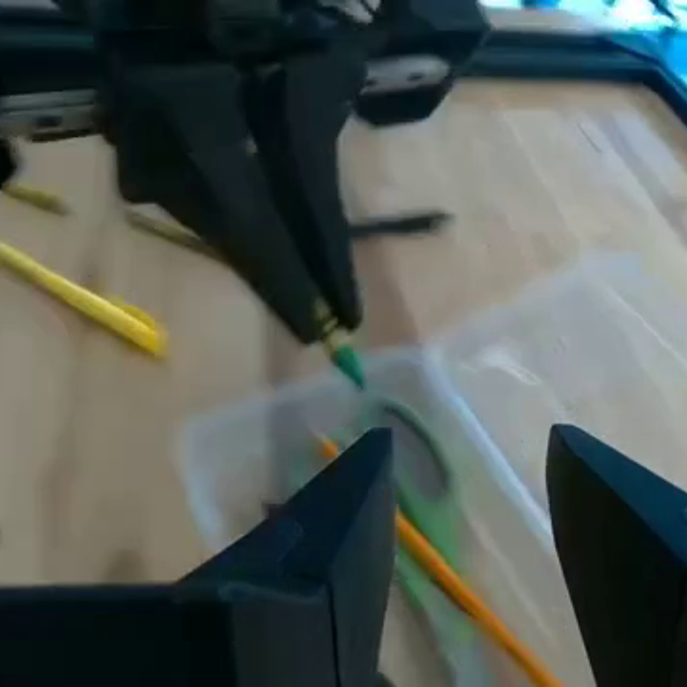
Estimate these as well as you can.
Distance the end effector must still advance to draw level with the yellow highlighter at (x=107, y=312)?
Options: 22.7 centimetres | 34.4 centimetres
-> 22.7 centimetres
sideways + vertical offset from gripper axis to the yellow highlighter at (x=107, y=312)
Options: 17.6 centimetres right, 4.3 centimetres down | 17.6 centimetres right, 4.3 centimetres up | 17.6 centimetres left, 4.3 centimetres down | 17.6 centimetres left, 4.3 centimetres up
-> 17.6 centimetres left, 4.3 centimetres down
